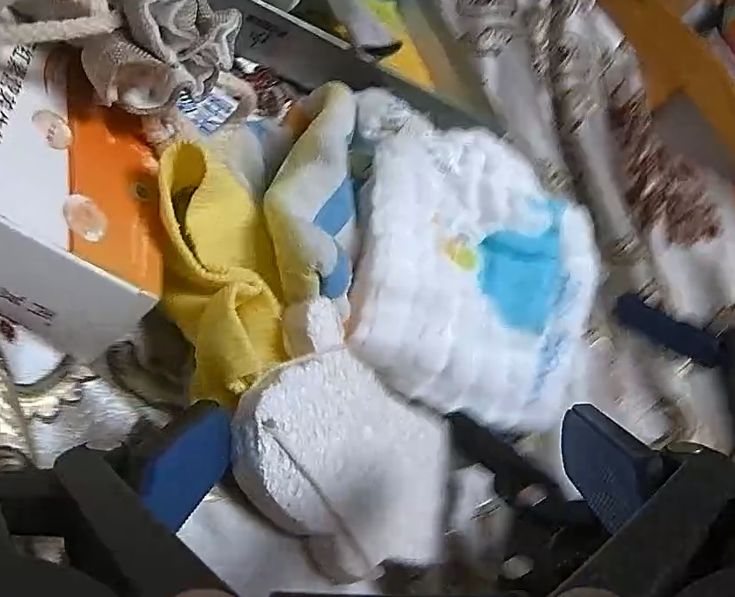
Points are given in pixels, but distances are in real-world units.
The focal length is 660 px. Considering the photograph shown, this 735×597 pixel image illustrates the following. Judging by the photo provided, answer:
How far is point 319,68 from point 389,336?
186 mm

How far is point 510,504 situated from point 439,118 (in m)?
0.232

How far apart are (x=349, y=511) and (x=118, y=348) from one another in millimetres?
76

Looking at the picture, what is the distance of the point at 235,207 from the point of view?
0.597 feet

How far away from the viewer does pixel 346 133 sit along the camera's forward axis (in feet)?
0.771

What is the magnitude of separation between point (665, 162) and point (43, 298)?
0.532 meters

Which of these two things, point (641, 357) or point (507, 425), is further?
point (641, 357)

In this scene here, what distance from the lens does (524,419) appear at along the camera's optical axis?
255 mm

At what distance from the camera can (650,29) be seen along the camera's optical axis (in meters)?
0.684

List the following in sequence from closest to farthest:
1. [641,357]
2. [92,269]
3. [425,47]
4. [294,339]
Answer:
[92,269]
[294,339]
[641,357]
[425,47]

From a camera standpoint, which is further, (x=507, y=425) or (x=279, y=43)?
(x=279, y=43)

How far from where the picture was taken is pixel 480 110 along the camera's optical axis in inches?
17.15

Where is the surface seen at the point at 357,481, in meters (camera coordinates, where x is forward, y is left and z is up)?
(0.172, 0.003, -0.049)

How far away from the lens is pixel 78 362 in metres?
0.161

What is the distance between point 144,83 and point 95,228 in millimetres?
46

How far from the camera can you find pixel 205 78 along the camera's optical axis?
0.181 metres

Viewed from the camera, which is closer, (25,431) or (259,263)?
(25,431)

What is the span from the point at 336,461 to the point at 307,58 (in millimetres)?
232

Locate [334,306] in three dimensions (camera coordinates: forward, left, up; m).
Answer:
(0.193, 0.010, -0.002)

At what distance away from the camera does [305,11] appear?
34.6cm

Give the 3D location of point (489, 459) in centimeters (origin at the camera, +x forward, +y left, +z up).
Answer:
(21.8, -4.1, -5.5)

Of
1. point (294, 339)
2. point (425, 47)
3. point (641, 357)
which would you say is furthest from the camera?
point (425, 47)

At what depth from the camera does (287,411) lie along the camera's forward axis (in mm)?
161
